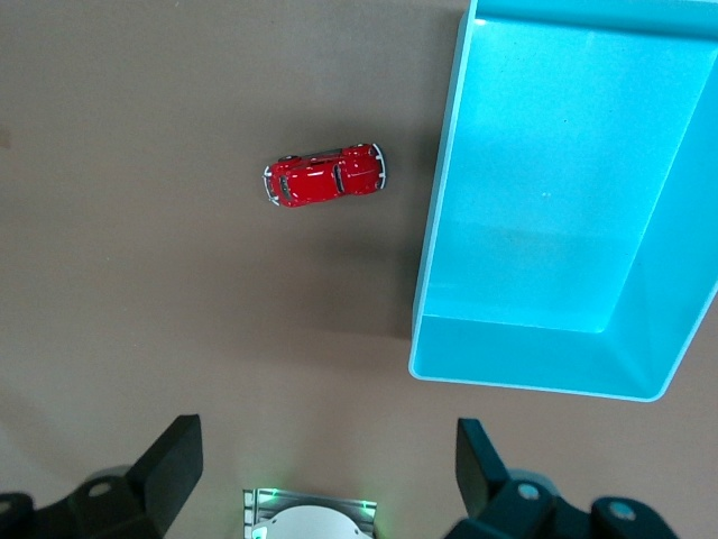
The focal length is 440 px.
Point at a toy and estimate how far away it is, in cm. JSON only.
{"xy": [324, 177], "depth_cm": 40.0}
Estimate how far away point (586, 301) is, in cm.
48.0
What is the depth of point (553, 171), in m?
0.42
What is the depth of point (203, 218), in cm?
45.7
